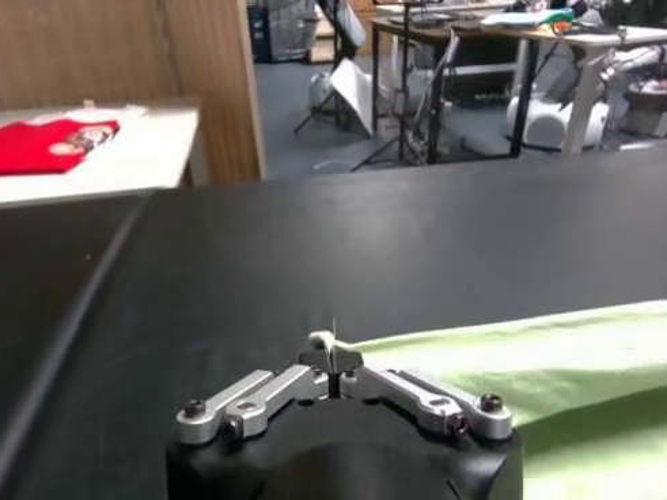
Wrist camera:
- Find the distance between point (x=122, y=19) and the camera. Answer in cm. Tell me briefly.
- About 115.6 centimetres from the camera.
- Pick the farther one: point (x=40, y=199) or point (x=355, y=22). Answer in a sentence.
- Point (x=355, y=22) sits farther back.
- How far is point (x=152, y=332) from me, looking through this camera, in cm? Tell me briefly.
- Maybe 35.0 centimetres.
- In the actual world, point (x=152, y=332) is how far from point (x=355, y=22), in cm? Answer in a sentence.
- They're about 364.8 centimetres apart.
